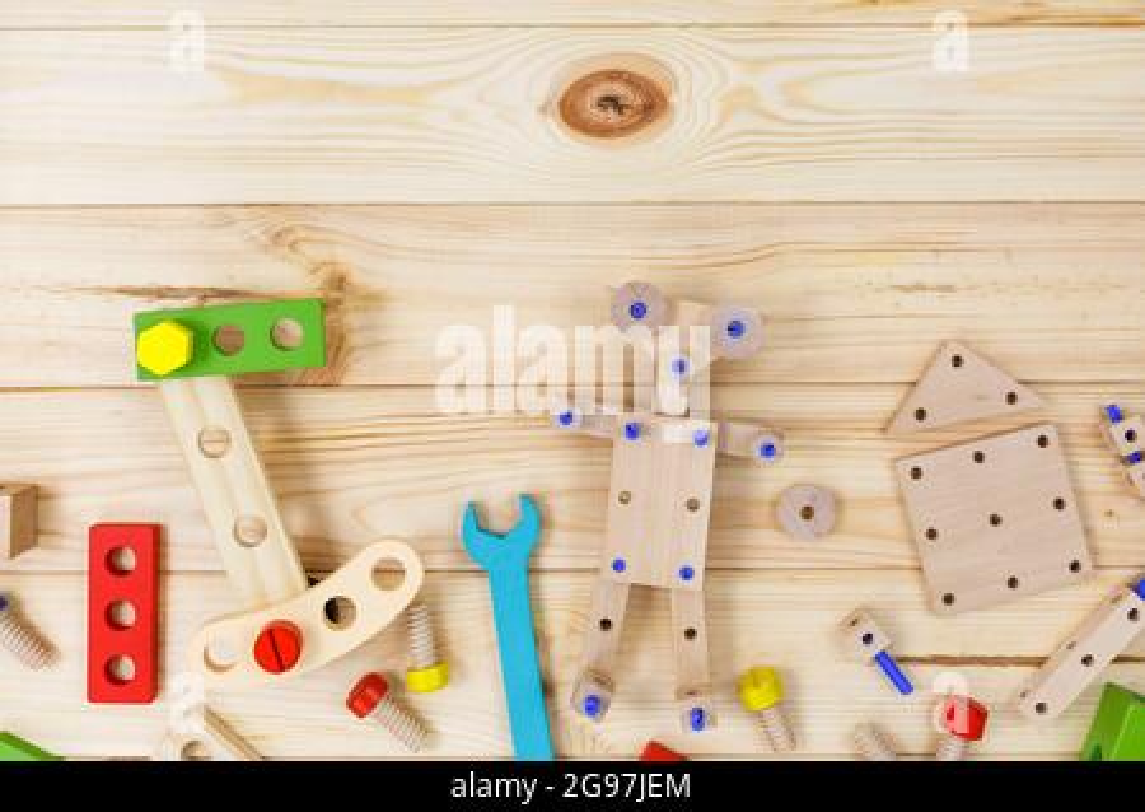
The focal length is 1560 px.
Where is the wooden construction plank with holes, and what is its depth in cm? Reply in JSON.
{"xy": [996, 518], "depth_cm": 77.5}
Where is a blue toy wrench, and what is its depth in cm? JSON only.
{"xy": [515, 622], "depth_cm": 77.3}
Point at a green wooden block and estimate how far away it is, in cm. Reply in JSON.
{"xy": [230, 339], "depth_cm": 76.5}
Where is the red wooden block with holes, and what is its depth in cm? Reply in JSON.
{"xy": [123, 614], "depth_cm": 78.9}
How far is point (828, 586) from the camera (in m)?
0.784
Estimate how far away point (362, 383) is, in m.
0.779
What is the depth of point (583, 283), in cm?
77.5
